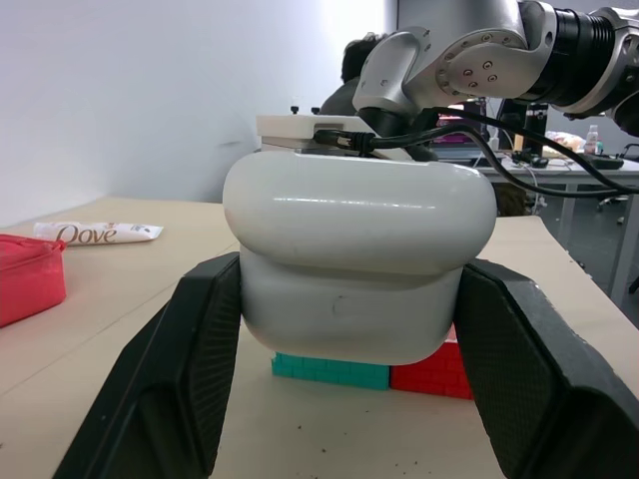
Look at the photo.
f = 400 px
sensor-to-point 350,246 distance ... 3.0 inches
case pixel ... 355,269
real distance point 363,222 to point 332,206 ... 0.3 inches
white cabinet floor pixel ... not in the image
